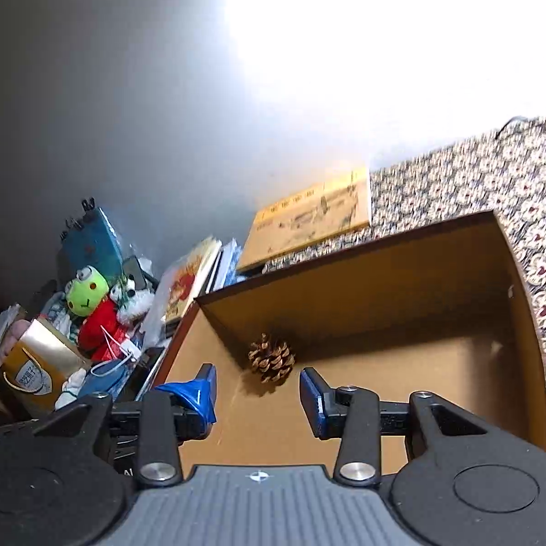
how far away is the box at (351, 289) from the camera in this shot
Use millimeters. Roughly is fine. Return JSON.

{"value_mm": 299}

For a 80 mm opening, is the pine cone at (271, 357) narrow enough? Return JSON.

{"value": true}

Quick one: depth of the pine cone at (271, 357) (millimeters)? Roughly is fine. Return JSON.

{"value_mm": 354}

